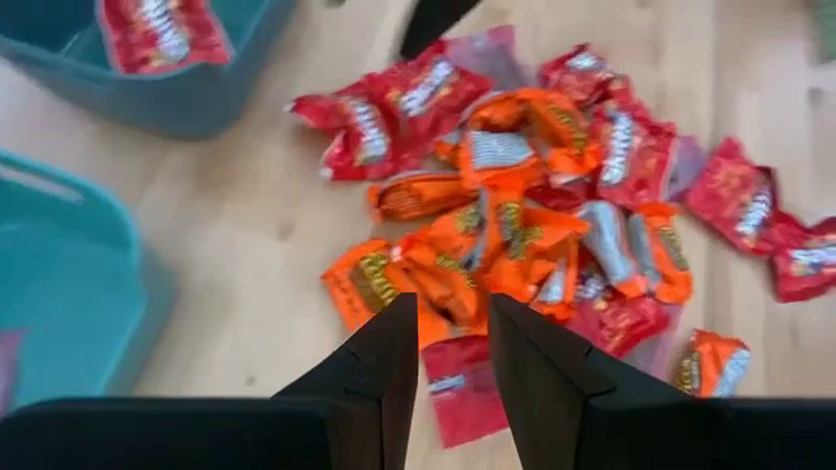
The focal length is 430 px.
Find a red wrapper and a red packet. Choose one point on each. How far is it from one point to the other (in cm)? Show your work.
Red wrapper: at (805, 259), depth ≈ 30.2 cm
Red packet: at (163, 34), depth ≈ 28.3 cm
Gap in the image plane ≈ 47.6 cm
Depth gap = 30.2 - 28.3 = 1.9 cm
Straight-line distance = √(gap in the image plane² + depth gap²) = √(47.6² + 1.9²) = 47.6 cm
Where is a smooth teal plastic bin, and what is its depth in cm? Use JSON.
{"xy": [184, 103], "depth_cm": 22.9}
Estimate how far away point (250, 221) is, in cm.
26.6
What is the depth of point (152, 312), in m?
0.21
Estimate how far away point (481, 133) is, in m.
0.28
